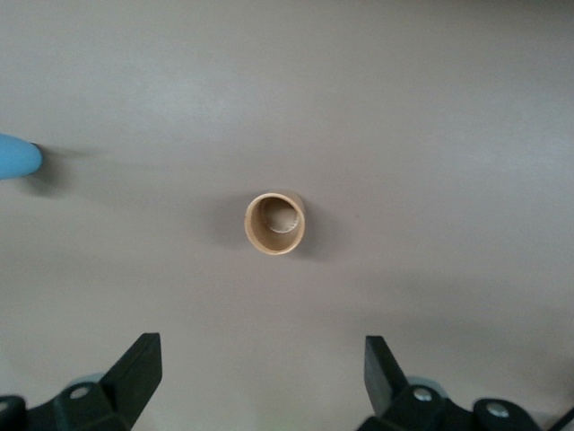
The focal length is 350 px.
Query: Do you have the cup in sight? True or false?
Result: true
Query: How far is the surface at (126, 347) from the surface at (266, 267)?
Result: 30.7 cm
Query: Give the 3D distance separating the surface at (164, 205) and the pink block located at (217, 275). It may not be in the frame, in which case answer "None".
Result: None
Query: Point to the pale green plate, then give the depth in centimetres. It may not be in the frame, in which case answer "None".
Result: None
